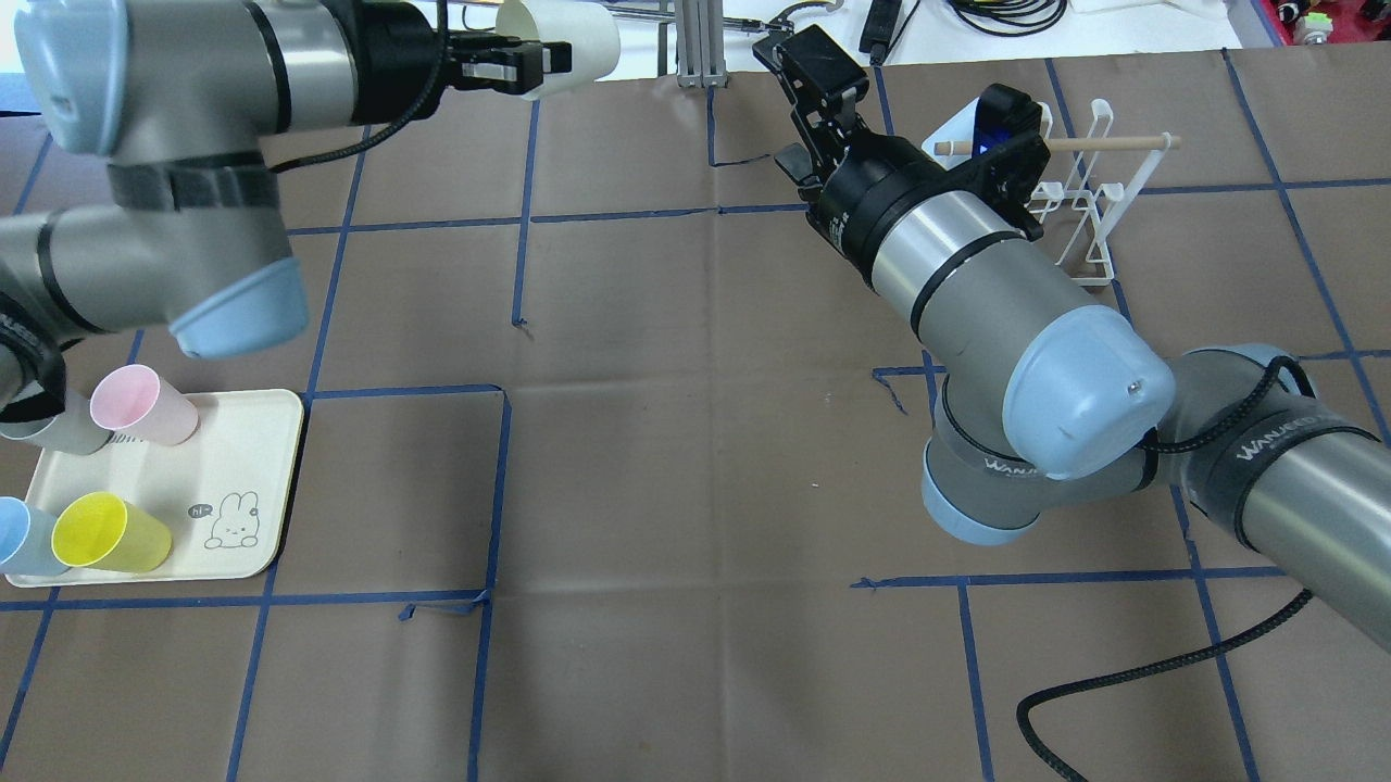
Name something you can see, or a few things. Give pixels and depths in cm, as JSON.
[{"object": "pink cup", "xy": [133, 402], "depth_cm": 86.1}, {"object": "yellow cup", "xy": [105, 531], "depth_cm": 81.2}, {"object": "aluminium frame post", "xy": [700, 24], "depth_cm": 97.4}]
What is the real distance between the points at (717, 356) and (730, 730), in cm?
40.2
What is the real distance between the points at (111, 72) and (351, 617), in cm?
58.0
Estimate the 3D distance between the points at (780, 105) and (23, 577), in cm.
105.6
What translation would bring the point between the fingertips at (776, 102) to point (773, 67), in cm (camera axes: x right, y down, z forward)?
-0.8, -0.1, -5.5
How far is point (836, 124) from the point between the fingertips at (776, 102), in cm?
10.5
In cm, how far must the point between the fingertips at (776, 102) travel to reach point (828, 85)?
11.6
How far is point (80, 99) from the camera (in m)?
0.375
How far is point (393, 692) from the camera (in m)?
0.764
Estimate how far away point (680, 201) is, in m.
0.992
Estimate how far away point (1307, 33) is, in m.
1.104
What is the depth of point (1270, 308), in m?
0.881
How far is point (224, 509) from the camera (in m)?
0.848
